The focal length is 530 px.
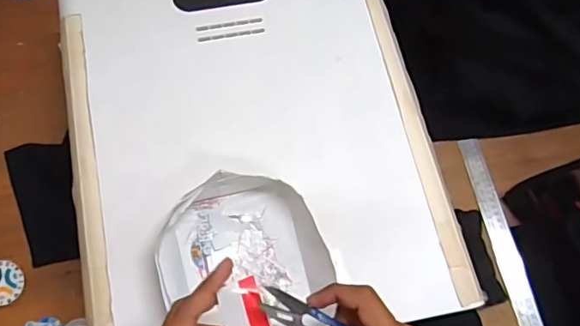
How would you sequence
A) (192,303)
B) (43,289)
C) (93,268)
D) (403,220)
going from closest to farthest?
(192,303) < (93,268) < (403,220) < (43,289)

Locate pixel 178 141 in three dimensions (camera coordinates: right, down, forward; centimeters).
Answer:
(-12.6, -2.5, 58.8)

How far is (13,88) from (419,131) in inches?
23.45

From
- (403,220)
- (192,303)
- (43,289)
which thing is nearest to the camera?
(192,303)

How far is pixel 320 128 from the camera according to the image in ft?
1.968

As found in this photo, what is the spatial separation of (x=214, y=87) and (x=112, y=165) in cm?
14.8

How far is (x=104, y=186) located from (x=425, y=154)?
1.175ft

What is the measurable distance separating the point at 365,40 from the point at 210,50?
0.620 ft

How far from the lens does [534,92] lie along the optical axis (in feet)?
2.402

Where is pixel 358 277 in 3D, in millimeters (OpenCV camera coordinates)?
(69, 117, 556)

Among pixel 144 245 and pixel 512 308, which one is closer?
pixel 144 245

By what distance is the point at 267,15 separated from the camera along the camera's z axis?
65.0 centimetres

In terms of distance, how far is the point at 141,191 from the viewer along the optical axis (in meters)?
0.564

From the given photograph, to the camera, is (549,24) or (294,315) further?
(549,24)

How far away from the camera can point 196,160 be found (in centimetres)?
58.1

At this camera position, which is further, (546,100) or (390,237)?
(546,100)

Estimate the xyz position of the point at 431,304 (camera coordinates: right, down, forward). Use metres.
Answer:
(0.141, 0.142, 0.554)

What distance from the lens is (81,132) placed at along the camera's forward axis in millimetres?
580

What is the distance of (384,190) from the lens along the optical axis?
1.944ft

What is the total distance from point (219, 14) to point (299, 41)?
0.347 ft

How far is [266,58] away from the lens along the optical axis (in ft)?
2.067

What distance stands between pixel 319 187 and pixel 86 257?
25.7cm

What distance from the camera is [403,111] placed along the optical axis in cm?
62.5
